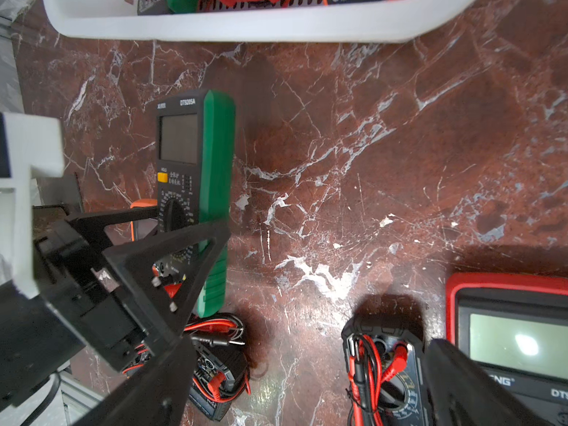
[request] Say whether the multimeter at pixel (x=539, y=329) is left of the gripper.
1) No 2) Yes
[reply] 1
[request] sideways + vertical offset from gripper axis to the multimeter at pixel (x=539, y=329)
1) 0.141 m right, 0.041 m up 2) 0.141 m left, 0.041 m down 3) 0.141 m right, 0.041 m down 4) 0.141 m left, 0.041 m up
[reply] 3
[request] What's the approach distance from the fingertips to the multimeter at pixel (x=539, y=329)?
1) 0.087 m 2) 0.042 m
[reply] 2
